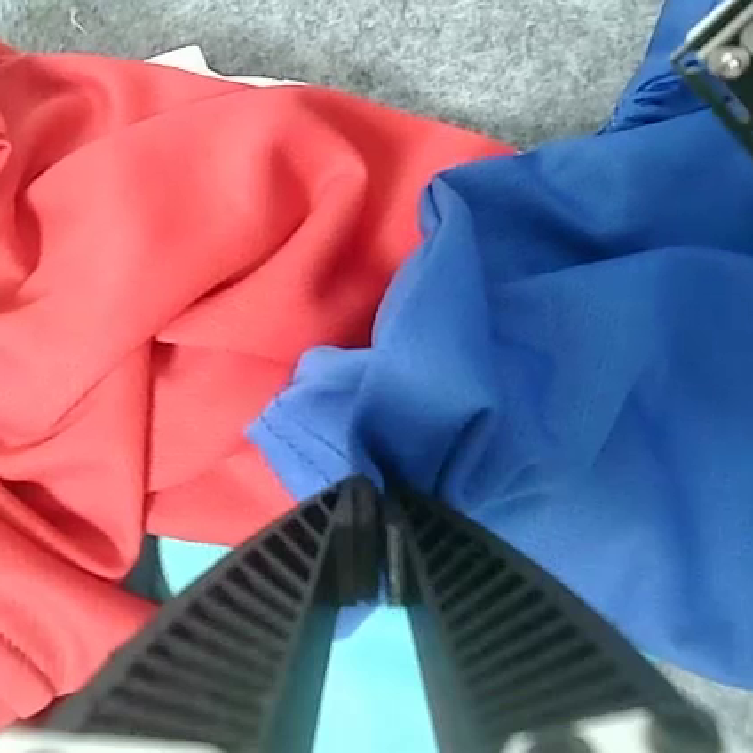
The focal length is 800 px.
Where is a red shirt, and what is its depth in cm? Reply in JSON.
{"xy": [89, 290], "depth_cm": 15.9}
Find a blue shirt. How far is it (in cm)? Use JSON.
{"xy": [659, 395], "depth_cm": 16.5}
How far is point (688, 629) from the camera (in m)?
0.162
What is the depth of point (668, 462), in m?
0.165
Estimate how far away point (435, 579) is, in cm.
10.5
